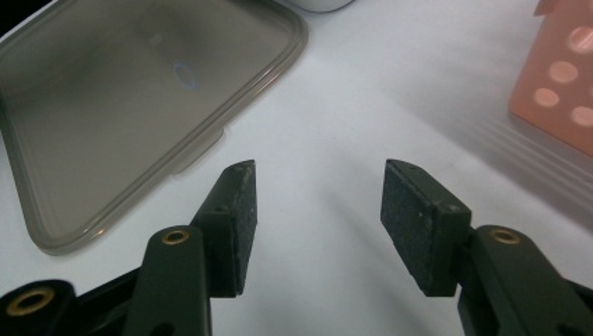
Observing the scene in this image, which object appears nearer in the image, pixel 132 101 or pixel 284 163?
pixel 284 163

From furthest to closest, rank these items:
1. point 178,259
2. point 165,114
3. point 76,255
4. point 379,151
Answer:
point 165,114
point 76,255
point 379,151
point 178,259

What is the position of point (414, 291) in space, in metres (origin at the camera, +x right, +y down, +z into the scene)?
(0.051, 0.053, 0.129)

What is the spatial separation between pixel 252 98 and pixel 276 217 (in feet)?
0.28

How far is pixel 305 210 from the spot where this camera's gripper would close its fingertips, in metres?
0.05

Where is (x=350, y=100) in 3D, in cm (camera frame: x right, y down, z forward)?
(3.3, -4.1, 18.3)

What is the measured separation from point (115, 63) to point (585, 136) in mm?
321

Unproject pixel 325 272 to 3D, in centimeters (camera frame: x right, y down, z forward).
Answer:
(1.4, 4.9, 14.3)

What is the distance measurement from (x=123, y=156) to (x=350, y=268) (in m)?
0.17

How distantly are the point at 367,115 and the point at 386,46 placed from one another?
0.05 metres

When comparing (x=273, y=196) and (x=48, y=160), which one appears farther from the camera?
(x=48, y=160)

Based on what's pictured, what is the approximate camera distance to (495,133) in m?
0.15

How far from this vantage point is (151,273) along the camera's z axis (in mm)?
57

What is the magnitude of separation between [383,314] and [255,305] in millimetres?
59

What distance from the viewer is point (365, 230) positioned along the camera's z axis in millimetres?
147

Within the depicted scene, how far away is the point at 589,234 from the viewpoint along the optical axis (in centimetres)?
12.1

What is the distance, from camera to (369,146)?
0.542 feet

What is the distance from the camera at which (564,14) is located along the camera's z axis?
0.10 meters

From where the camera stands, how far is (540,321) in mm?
48

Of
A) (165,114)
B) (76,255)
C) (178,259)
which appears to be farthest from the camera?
(165,114)

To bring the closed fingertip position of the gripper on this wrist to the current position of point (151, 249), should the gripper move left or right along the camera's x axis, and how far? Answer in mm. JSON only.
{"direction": "left", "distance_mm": 39}

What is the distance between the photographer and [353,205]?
0.15 m

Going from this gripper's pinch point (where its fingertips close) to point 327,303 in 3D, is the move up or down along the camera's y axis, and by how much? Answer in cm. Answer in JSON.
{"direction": "down", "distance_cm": 5.3}

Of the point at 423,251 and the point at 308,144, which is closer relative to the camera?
the point at 423,251

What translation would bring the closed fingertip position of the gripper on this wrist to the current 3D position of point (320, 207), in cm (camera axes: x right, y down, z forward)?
(0.4, 1.2, 4.5)

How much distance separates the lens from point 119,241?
0.597 ft

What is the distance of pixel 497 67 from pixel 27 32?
0.45 meters
